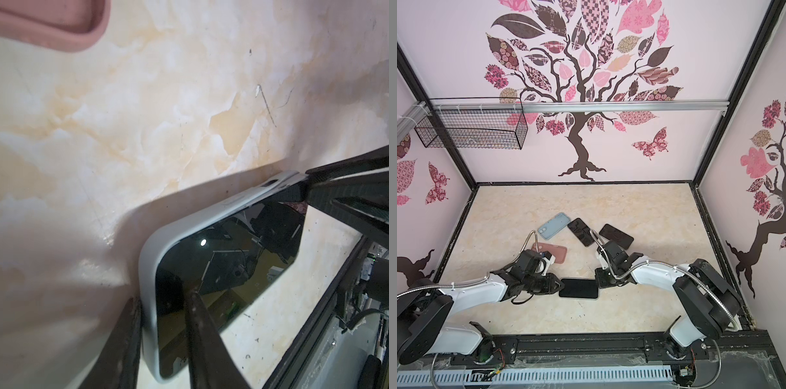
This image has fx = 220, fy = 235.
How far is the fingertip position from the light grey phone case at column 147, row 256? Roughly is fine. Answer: Approx. 0.03 m
